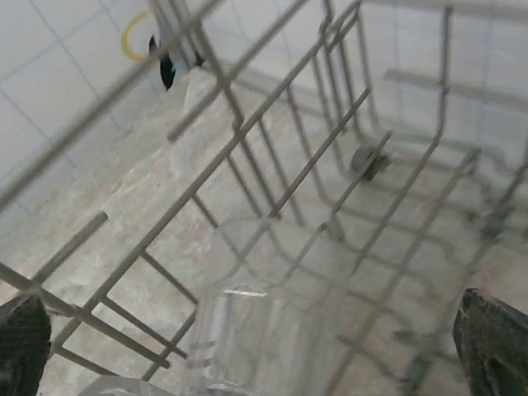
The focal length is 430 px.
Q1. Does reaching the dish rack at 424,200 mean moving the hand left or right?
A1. Easy: right.

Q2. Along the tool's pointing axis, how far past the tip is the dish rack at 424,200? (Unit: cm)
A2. Something like 24cm.

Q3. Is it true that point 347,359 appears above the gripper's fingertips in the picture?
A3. No.

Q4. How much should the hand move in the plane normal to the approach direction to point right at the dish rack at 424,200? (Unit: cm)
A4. Shift 15cm right and 12cm down.

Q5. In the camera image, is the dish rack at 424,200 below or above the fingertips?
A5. In the camera image, the dish rack at 424,200 is above the fingertips.

